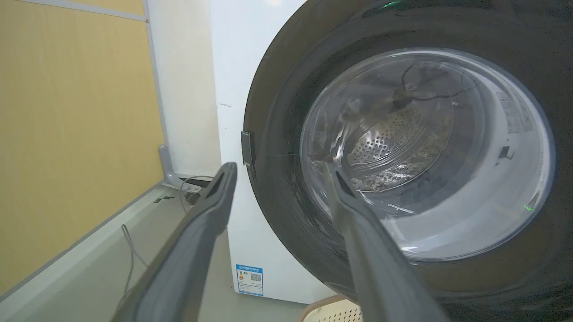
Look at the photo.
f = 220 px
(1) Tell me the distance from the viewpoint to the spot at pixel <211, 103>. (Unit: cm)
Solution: around 94.4 cm
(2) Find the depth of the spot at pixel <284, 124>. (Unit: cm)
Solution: around 37.3 cm
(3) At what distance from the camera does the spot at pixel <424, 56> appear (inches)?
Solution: around 12.2 in
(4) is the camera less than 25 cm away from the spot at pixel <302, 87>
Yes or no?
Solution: no
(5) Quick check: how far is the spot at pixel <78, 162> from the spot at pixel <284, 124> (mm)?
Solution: around 702 mm
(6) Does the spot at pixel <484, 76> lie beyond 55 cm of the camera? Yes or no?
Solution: no
